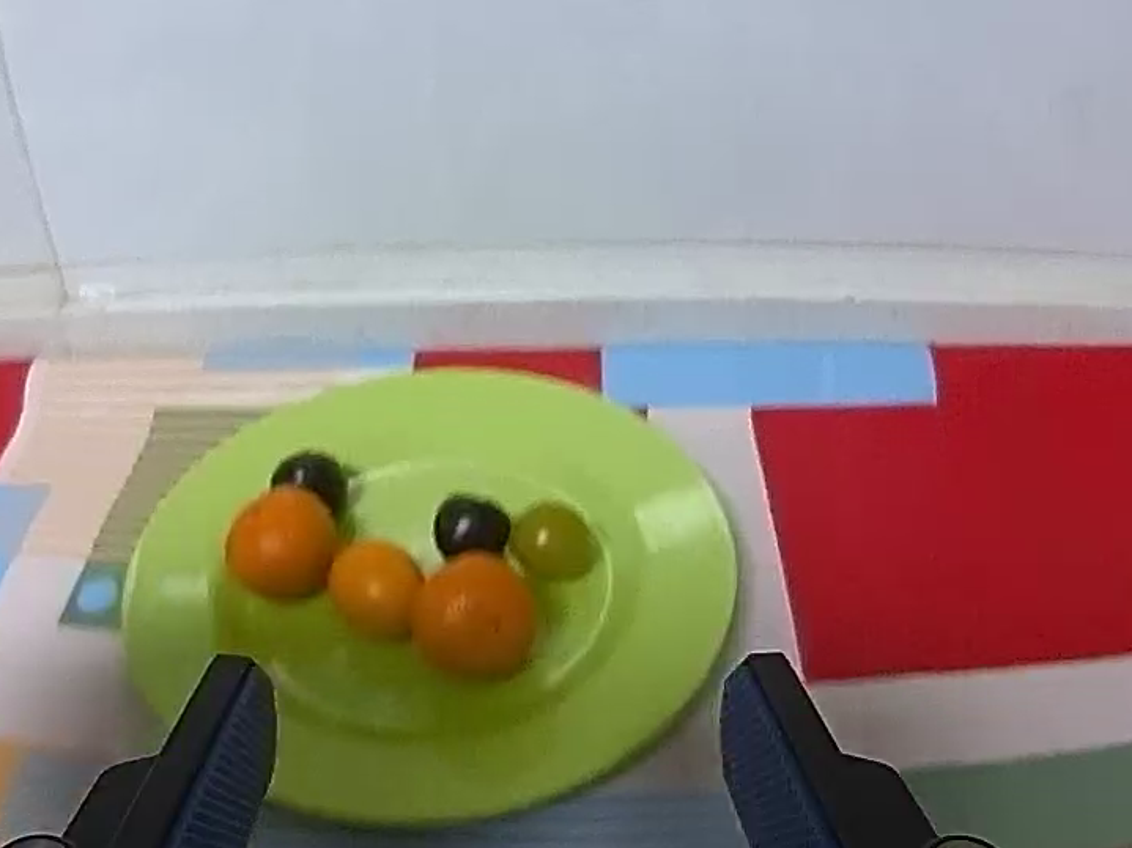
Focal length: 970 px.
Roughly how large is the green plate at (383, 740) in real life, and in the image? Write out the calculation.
Real span: about 21.4 cm
Opposite edges: (128, 653), (732, 543)
Span in pixels = sqrt((732 - 128)^2 + (653 - 543)^2) = 614 px
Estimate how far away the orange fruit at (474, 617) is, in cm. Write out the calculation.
Real span: about 3.9 cm
Opposite edges: (474, 553), (474, 677)
Span in pixels = 677 - 553 = 124 px
Depth = focal length * real span / span in pixels = 970 * 3.9 / 124 = 30.5 cm
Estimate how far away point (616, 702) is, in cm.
28.9
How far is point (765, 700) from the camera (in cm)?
10.6
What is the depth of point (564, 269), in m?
0.438
